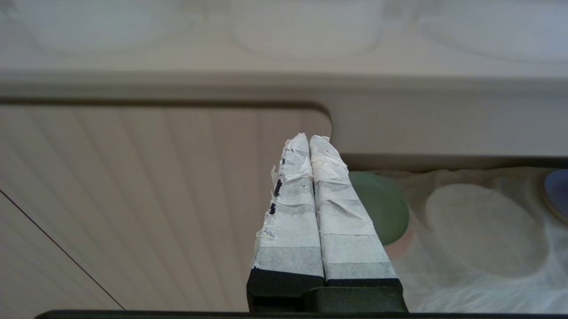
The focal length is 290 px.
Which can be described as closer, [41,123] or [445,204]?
[41,123]

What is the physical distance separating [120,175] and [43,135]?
0.073 metres

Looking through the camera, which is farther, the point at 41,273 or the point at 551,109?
the point at 41,273

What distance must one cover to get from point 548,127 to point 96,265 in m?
0.597

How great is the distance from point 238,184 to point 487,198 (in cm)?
63.3

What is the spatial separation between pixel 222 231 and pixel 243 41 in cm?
23.5

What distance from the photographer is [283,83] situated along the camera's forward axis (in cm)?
24.4

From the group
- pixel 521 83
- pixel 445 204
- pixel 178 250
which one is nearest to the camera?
pixel 521 83

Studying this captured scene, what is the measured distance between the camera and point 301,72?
0.817 ft

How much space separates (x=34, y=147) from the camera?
0.908ft

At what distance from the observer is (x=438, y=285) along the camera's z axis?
0.563 meters

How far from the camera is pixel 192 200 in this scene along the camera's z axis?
1.101ft

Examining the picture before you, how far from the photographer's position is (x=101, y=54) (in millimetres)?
278

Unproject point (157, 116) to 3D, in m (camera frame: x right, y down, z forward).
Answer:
(-0.110, -0.041, 0.253)

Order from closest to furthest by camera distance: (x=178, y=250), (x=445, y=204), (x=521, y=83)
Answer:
(x=521, y=83), (x=178, y=250), (x=445, y=204)

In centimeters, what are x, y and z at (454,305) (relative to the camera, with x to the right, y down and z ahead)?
(36.5, 30.5, 61.4)

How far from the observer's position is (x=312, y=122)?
26.1cm

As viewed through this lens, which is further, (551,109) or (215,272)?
(215,272)

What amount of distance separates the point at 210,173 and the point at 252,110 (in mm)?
93

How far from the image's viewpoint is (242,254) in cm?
43.2

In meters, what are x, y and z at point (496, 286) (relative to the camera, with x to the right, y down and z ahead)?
(0.409, 0.238, 0.552)

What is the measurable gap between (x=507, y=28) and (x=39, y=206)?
55.7cm

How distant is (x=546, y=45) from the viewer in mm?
290
